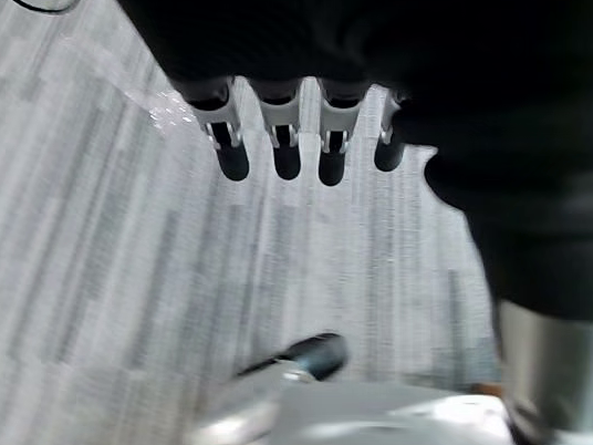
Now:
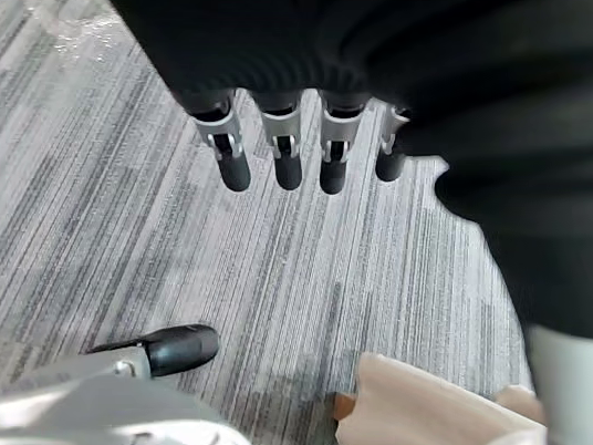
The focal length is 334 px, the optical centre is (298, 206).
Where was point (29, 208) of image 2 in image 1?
[165, 258]
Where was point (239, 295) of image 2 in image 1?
[356, 299]
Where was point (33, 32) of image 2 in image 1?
[133, 112]
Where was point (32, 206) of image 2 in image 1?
[167, 255]
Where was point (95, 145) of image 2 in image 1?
[203, 192]
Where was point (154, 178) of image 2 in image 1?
[255, 209]
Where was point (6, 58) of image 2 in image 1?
[118, 139]
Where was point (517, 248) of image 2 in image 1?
on the gripper
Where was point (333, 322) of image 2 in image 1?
[458, 312]
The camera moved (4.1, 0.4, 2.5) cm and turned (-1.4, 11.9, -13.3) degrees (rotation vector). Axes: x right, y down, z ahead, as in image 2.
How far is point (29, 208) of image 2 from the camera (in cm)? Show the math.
Same point in image 1: (165, 258)
Lens distortion: small
With the camera's turn undone = (165, 258) rotated by (1.4, -11.9, 13.3) degrees = (68, 211)
Shift in x = 68 - 29 = 39 px
Pixels from centre = 68 - 298 = -230 px
Depth = (focal length * move right - pixels from centre * move ahead) / shift = (334 * 4.1 - (-230) * 2.5) / 39 = (1369.4 - (-575)) / 39 = 1944.4 / 39 = 49.9 cm
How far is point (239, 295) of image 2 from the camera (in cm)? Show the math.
Same point in image 1: (356, 299)
Lens distortion: small
With the camera's turn undone = (356, 299) rotated by (1.4, -11.9, 13.3) degrees = (265, 292)
Shift in x = 265 - 239 = 26 px
Pixels from centre = 265 - 298 = -33 px
Depth = (focal length * move right - pixels from centre * move ahead) / shift = (334 * 4.1 - (-33) * 2.5) / 26 = (1369.4 - (-82.5)) / 26 = 1451.9 / 26 = 55.8 cm
